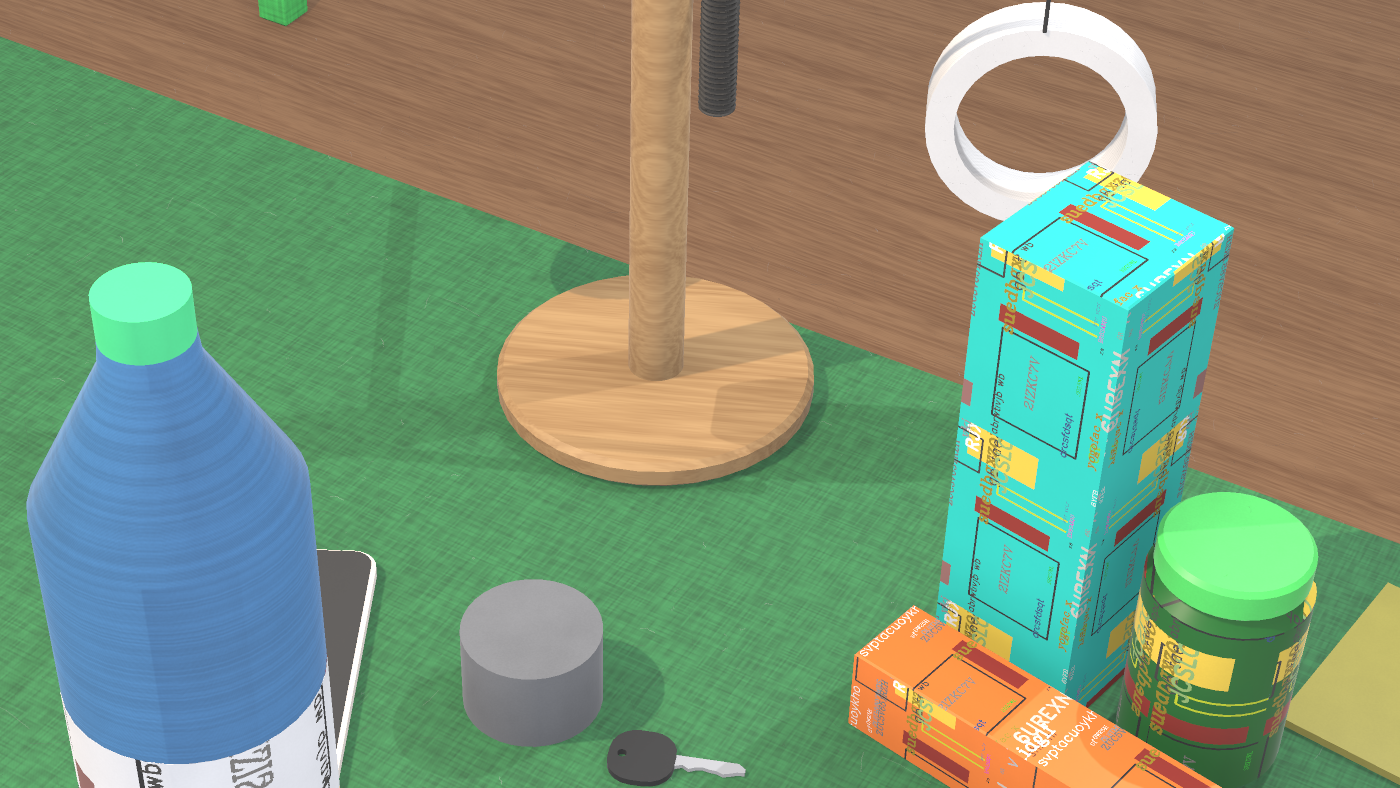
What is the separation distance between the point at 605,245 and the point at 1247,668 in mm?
1513

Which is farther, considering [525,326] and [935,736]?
[525,326]

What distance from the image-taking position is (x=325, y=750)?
841mm

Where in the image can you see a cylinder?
[532, 662]

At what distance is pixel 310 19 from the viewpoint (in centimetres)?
273.7

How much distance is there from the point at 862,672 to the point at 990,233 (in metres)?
0.20

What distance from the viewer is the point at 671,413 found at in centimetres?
116.4

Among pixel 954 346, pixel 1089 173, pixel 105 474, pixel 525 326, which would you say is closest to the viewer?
pixel 105 474

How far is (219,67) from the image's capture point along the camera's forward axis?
2.65 m

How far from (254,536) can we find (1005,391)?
322 mm

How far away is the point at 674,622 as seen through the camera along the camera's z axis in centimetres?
107.4

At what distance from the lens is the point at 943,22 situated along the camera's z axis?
2.77 metres

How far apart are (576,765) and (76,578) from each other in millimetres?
306

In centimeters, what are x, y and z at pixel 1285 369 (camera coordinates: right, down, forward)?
(54.1, -2.3, 229.0)

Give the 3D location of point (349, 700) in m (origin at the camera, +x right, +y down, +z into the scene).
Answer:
(-0.145, 0.127, 1.023)

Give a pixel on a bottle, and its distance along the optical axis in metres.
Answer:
(179, 563), 0.747 metres

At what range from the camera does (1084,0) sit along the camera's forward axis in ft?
9.23

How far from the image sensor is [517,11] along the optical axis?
276.2 cm

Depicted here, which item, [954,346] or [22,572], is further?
[954,346]
